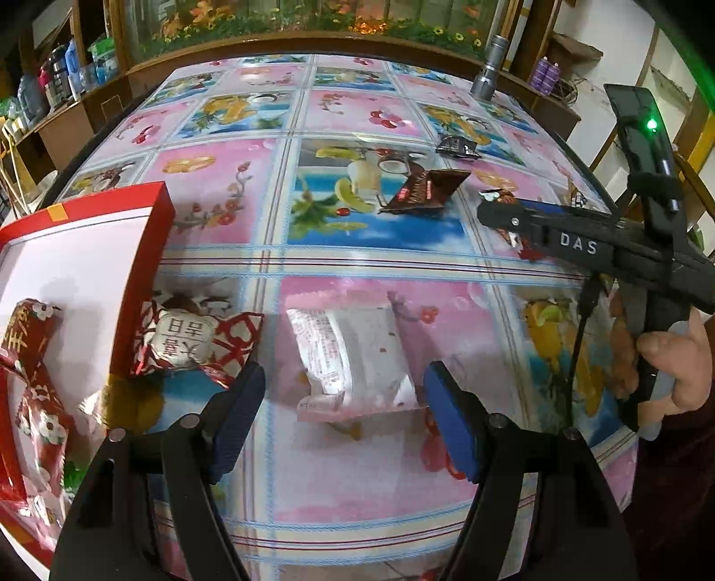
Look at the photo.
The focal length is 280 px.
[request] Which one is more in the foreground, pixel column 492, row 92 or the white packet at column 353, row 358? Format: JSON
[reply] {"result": "white packet at column 353, row 358"}
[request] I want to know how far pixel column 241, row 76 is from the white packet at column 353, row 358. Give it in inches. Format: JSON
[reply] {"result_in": 18.5}
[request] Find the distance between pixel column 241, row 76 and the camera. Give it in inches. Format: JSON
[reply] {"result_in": 12.9}
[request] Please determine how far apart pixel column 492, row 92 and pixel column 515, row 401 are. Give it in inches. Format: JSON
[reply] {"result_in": 22.0}
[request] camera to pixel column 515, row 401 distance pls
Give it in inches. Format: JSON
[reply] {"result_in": 4.9}
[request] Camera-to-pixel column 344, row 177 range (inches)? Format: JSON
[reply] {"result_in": 7.8}
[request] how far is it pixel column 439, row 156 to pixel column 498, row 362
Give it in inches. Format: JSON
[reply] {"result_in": 7.7}
